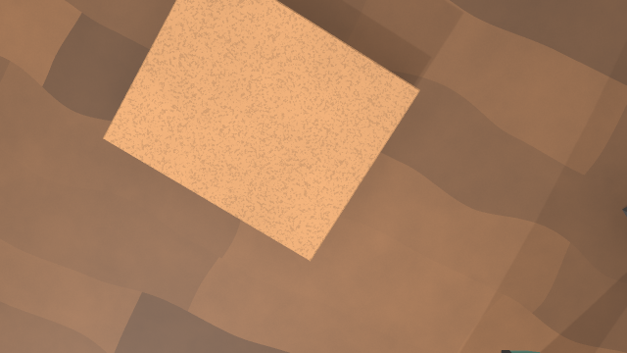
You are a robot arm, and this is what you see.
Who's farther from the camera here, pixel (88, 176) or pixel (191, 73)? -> pixel (88, 176)
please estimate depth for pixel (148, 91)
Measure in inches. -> about 13 inches
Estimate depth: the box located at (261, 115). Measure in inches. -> about 13 inches
